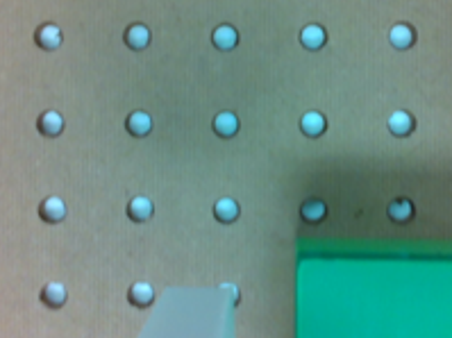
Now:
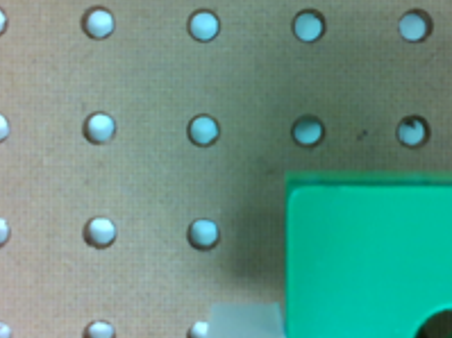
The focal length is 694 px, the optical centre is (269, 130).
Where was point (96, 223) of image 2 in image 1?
[137, 286]
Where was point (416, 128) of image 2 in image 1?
[404, 206]
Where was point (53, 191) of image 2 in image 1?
[102, 262]
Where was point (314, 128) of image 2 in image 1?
[318, 206]
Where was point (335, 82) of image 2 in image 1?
[335, 170]
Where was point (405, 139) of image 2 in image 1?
[395, 215]
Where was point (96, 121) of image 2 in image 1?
[137, 202]
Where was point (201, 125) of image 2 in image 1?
[224, 206]
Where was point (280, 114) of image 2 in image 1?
[290, 197]
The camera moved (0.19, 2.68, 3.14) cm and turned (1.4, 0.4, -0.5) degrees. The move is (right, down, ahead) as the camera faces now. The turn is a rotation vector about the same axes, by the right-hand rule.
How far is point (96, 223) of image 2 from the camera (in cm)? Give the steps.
In image 1: (137, 286)
Lens distortion: small
Without the rotation = (137, 286) rotated by (-1.4, -0.4, 0.5) degrees = (130, 303)
Disparity in y = 303 - 223 = 80 px
Pixels from centre = 303 - 130 = 173 px
Depth = (focal length * move down - pixels from centre * move ahead) / disparity = (694 * 2.68 - 173 * 3.14) / 80 = (1859.92 - 543.22) / 80 = 1316.7 / 80 = 16.5 cm
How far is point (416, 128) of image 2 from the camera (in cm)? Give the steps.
In image 1: (404, 206)
Lens distortion: small
Without the rotation = (404, 206) rotated by (-1.4, -0.4, 0.5) degrees = (399, 224)
Disparity in y = 224 - 128 = 96 px
Pixels from centre = 224 - 130 = 94 px
Depth = (focal length * move down - pixels from centre * move ahead) / disparity = (694 * 2.68 - 94 * 3.14) / 96 = (1859.92 - 295.16) / 96 = 1564.76 / 96 = 16.3 cm
